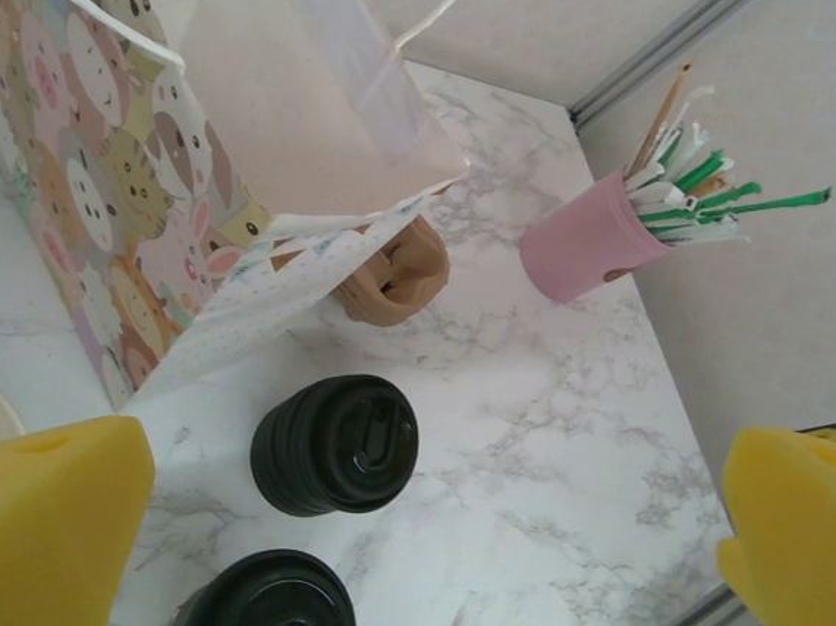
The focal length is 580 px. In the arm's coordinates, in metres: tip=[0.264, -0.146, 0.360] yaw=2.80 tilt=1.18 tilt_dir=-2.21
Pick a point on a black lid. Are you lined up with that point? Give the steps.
Black lid: at (280, 587)
Spot straight below the gripper: (94, 576)
Gap right in the image ≈ 0.069 m
Gap up in the image ≈ -0.006 m
Image right, in the arm's axes = (cos(yaw), sin(yaw)) = (cos(2.80), sin(2.80)) = (-0.942, 0.335)
Image up, in the arm's axes = (-sin(yaw), cos(yaw)) = (-0.335, -0.942)
Move = gap right * image right + gap up * image up = 0.069 * (-0.942, 0.335) + (-0.006) * (-0.335, -0.942) = (-0.063, 0.029) m
New position = tip + move = (0.264, -0.146) + (-0.063, 0.029) = (0.201, -0.117) m
Distance to move = sqrt((-0.063)^2 + 0.029^2) = 0.069 m
Lined up (within 0.02 m)? 0.069 >= 0.02, so no
